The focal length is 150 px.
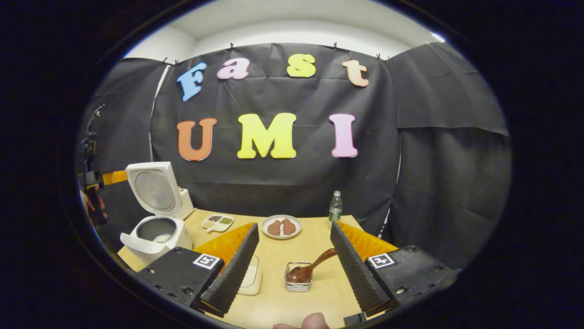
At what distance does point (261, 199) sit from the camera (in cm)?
89.8

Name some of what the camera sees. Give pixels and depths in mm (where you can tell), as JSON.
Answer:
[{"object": "spoon", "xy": [310, 269], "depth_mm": 309}, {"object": "holder", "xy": [296, 285]}]

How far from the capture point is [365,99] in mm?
884

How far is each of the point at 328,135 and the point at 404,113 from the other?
0.657 meters

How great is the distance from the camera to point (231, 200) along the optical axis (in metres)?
0.886

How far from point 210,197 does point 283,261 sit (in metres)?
0.691

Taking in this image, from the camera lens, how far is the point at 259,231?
0.655m

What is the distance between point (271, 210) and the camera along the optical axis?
90.7 centimetres

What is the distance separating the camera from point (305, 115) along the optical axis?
2.957 ft

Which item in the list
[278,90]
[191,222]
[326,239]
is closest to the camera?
[326,239]

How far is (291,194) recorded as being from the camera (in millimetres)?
904

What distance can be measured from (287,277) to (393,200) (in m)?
0.991

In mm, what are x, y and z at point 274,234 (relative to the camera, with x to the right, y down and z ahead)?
(-85, 354, 626)

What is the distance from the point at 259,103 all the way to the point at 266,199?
706mm

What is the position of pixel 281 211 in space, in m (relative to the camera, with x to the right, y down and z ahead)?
(-0.072, 0.322, 0.911)

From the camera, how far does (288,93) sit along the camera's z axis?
0.874 m

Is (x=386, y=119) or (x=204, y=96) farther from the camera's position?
(x=386, y=119)

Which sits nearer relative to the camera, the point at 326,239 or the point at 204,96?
the point at 326,239
